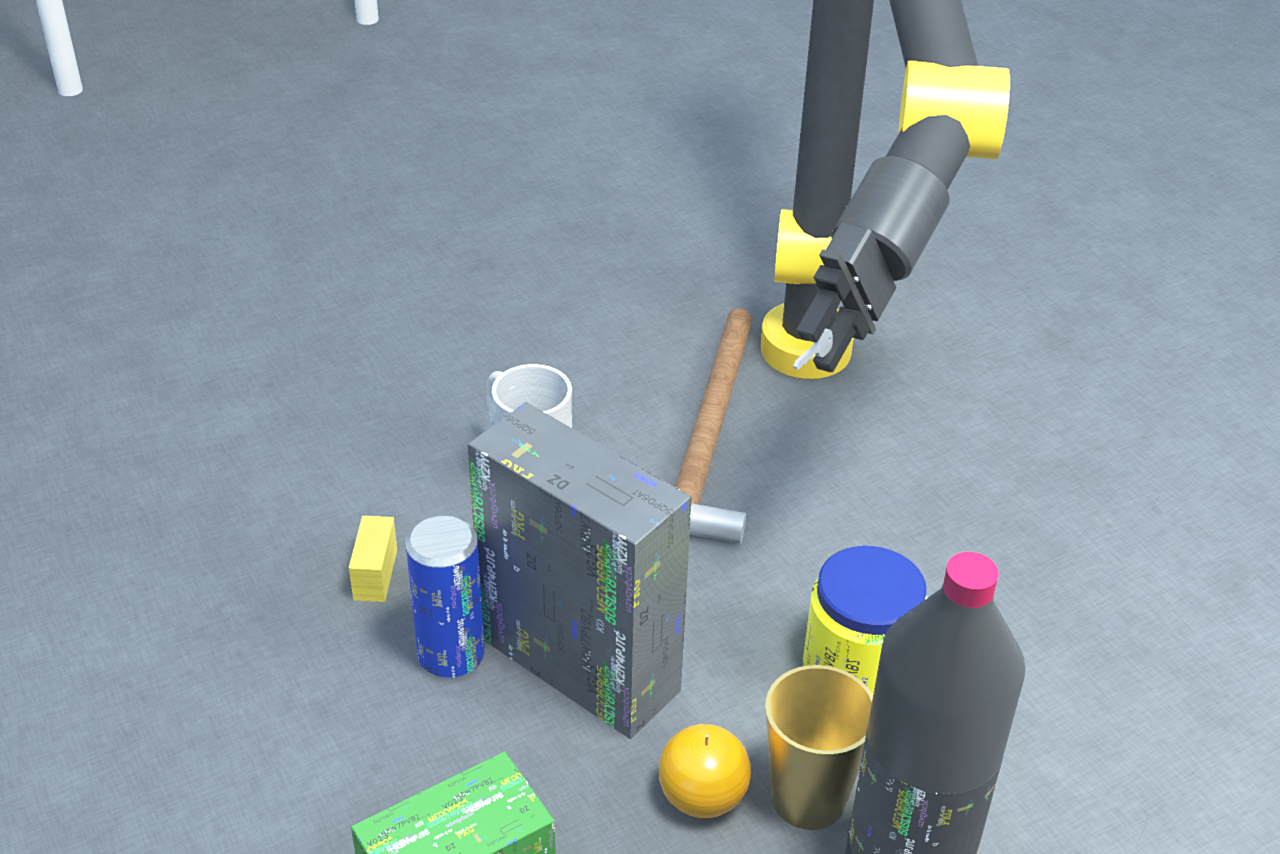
Give the depth of the can located at (x=446, y=596) relative to the camera.
=> 4.0 feet
Is the jar located at (x=859, y=608) in excess of 8 feet from the lens? Answer yes or no.
=> no
Give me the direct distance from the hammer located at (x=710, y=432) to the can located at (x=446, y=596).
=> 1.1 feet
The key located at (x=818, y=349) vs the hammer located at (x=710, y=432), which is nearer the lens?
=> the key
Please tell me the depth of the spot at pixel (x=369, y=360) as seen from the camera.
=> 5.2 feet
What is the distance between the camera and the spot at pixel (x=916, y=797)?
=> 3.4 feet
is the spot at pixel (x=254, y=306) nearer to camera compared to the spot at pixel (x=422, y=88)
Answer yes or no.
=> yes
For this image, determine the depth of the spot at pixel (x=511, y=641).
=> 4.2 feet
